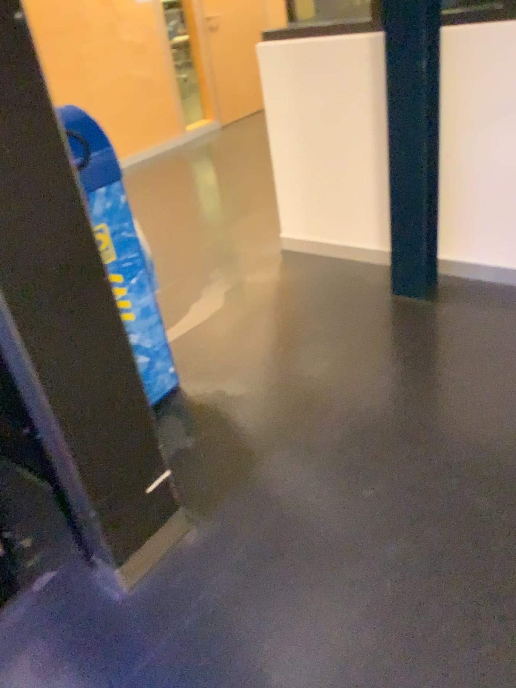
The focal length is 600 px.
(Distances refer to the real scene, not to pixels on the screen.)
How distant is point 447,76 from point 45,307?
1968 mm

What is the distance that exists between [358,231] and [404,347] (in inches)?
36.6

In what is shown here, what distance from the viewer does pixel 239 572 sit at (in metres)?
1.62

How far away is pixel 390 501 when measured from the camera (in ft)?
5.73

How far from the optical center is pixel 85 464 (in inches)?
55.7

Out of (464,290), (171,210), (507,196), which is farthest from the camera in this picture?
(171,210)

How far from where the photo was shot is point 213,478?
1.93m

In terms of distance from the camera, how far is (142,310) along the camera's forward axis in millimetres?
2166

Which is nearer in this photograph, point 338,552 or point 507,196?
point 338,552

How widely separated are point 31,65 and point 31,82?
1.4 inches

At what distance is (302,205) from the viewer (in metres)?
3.22

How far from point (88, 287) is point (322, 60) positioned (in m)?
1.96

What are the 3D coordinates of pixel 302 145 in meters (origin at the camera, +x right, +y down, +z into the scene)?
(0.22, -1.00, 3.01)

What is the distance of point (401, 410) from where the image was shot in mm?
2078

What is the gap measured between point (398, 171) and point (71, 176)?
1619 mm

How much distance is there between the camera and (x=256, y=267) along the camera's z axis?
324cm

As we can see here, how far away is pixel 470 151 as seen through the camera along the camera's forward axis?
252cm

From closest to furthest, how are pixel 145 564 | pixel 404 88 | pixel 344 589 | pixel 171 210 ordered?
pixel 344 589
pixel 145 564
pixel 404 88
pixel 171 210

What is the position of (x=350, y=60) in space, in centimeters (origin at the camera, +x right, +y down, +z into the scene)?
(41, -126, 265)

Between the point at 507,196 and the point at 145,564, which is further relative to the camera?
the point at 507,196

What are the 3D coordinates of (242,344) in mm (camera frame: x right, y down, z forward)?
(-68, 3, 2585)

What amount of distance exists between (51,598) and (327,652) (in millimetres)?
756

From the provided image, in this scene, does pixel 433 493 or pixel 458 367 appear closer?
pixel 433 493
